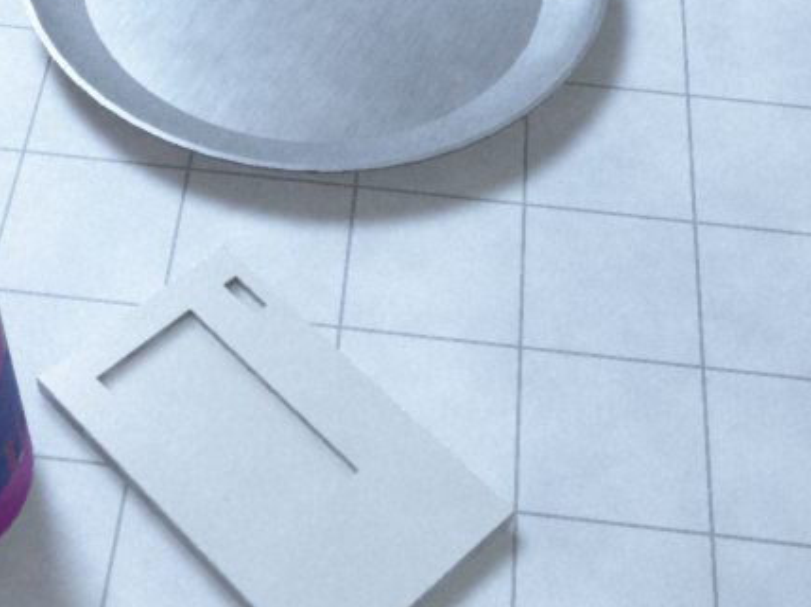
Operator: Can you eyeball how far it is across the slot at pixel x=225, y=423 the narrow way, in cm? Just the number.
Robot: 3.7
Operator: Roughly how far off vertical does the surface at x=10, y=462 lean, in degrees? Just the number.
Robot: 0
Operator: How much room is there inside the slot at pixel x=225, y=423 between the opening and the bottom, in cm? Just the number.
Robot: 0.4
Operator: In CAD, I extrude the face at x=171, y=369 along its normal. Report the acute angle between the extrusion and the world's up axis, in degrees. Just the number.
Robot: 0
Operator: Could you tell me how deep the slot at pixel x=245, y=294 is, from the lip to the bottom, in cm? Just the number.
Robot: 0.4
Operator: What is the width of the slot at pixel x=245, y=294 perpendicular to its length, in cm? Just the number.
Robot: 0.5
